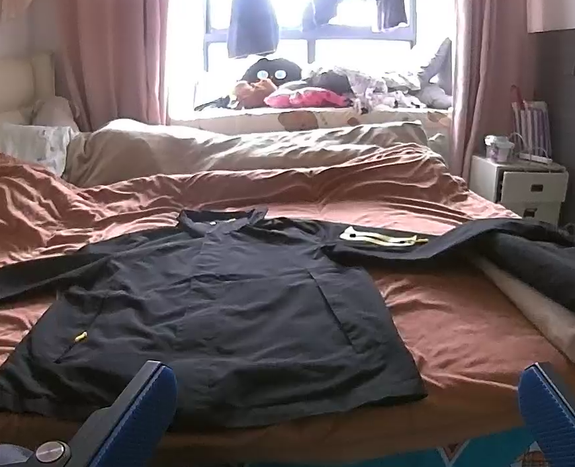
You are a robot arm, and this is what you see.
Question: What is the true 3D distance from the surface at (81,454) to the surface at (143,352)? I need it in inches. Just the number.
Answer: 15.4

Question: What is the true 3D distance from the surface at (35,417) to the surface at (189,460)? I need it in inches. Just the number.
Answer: 6.7

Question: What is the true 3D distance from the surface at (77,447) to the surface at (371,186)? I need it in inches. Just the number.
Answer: 47.7

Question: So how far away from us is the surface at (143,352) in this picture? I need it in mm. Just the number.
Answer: 439

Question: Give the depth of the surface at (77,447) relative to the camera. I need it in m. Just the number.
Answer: 0.078

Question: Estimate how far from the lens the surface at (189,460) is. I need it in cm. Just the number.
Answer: 36.2

